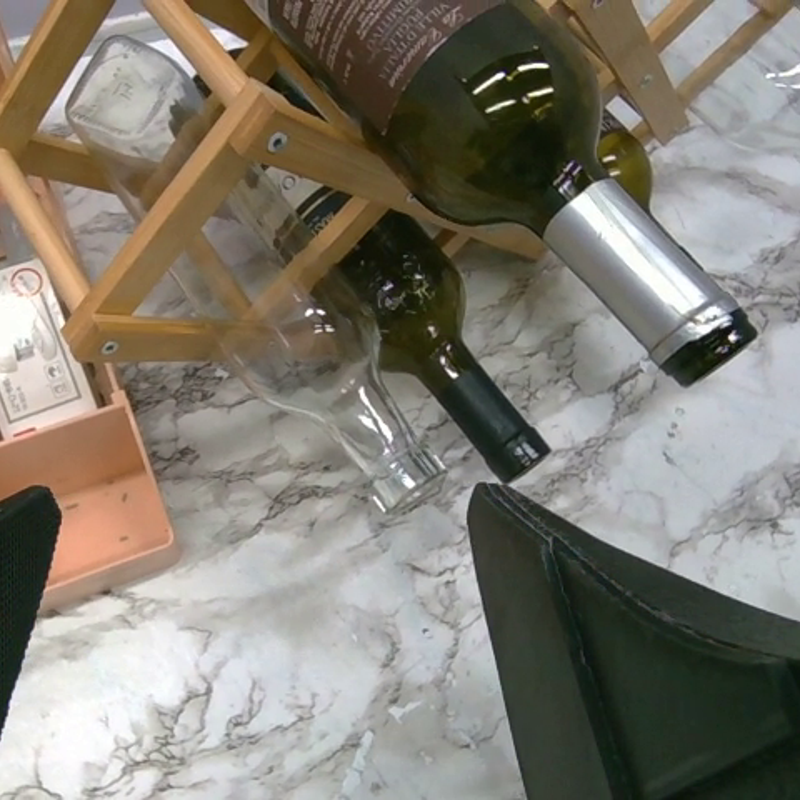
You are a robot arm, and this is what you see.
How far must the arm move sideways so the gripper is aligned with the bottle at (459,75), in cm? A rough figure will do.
right 6 centimeters
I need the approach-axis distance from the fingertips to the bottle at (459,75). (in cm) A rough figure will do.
15 centimeters
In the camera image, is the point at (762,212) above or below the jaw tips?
above
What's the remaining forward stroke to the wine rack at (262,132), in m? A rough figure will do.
0.14 meters
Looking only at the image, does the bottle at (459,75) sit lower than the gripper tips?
no
